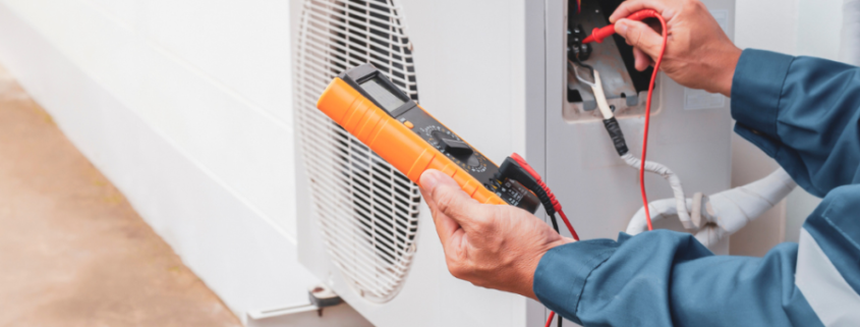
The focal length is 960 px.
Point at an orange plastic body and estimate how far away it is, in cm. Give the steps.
Pixel: (394, 140)
Edges: (323, 93), (506, 203)
Apparent span = √((506 - 323)² + (203 - 93)²) = 214 px
True span ≈ 17.6 cm
Distance from the camera = focal length × true span / apparent span = 960 × 17.6 / 214 = 79.0 cm
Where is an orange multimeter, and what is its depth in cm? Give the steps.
Pixel: (414, 138)
Edges: (329, 85), (534, 211)
Apparent span = √((534 - 329)² + (211 - 85)²) = 241 px
True span ≈ 19.9 cm
Distance from the camera = focal length × true span / apparent span = 960 × 19.9 / 241 = 79.3 cm
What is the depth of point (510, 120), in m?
0.818
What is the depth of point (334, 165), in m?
1.073
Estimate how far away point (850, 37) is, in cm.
84.7
